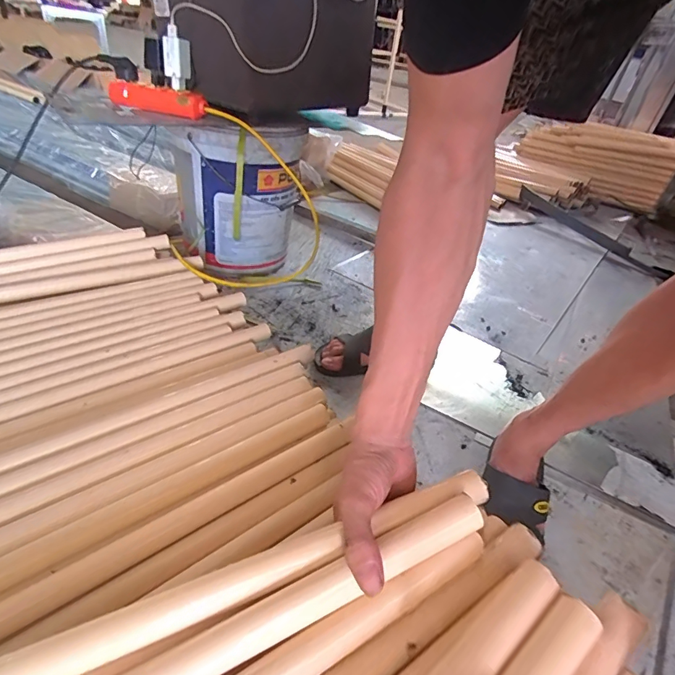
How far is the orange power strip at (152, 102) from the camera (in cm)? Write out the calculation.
Endpoints: (108, 88), (207, 106)
True size ≈ 17.3 cm
Size in pixels = √((207 - 108)² + (106 - 88)²) = 101 px
Focal length ≈ 430 px
Depth = focal length · true size / size in pixels = 430 · 17.3 / 101 = 73.7 cm
